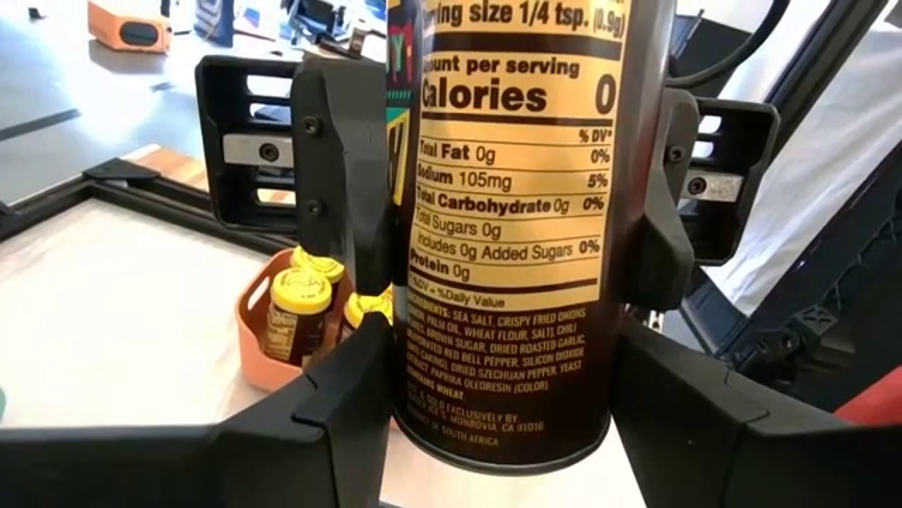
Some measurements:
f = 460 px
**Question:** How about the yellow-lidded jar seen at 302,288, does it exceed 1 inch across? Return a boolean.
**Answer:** true

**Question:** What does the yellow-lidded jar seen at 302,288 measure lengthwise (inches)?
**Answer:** approx. 3.4 inches

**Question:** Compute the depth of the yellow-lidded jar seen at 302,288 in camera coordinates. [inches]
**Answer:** approx. 15.1 inches

